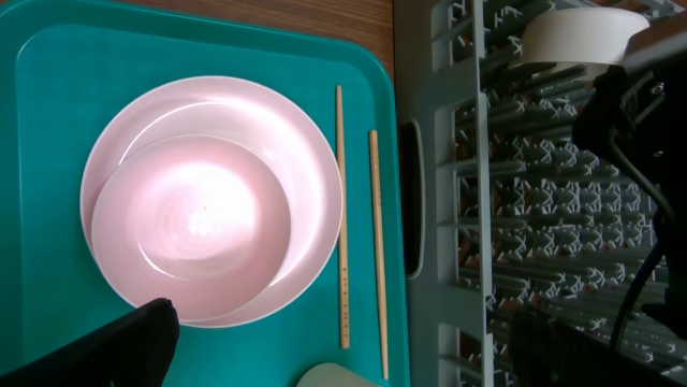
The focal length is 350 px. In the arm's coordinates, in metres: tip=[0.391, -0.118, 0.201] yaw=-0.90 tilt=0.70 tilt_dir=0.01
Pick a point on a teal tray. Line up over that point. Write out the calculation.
Teal tray: at (91, 52)
Going straight down, the gripper lands at: (225, 254)
Gap right in the picture: about -0.095 m
Gap up in the picture: about 0.142 m
Picture right, in the arm's axes = (cos(yaw), sin(yaw)) = (cos(-0.90), sin(-0.90)) = (0.622, -0.783)
Picture up, in the arm's axes = (-sin(yaw), cos(yaw)) = (0.783, 0.622)
Move = gap right * picture right + gap up * picture up = -0.095 * (0.622, -0.783) + 0.142 * (0.783, 0.622) = (0.052, 0.163) m
Target = tip + move = (0.391, -0.118) + (0.052, 0.163) = (0.443, 0.045) m
Length of the move = sqrt(0.052^2 + 0.163^2) = 0.171 m
Lined up to begin with (within 0.02 m)? 0.171 >= 0.02, so no
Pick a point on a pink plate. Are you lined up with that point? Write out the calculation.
Pink plate: at (191, 231)
Going straight down, the gripper lands at: (225, 254)
Gap right in the picture: about -0.025 m
Gap up in the picture: about 0.017 m
Picture right, in the arm's axes = (cos(yaw), sin(yaw)) = (cos(-0.90), sin(-0.90)) = (0.622, -0.783)
Picture up, in the arm's axes = (-sin(yaw), cos(yaw)) = (0.783, 0.622)
Move = gap right * picture right + gap up * picture up = -0.025 * (0.622, -0.783) + 0.017 * (0.783, 0.622) = (-0.002, 0.030) m
Target = tip + move = (0.391, -0.118) + (-0.002, 0.030) = (0.389, -0.088) m
Length of the move = sqrt((-0.002)^2 + 0.030^2) = 0.030 m
Lined up (within 0.02 m)? 0.030 >= 0.02, so no
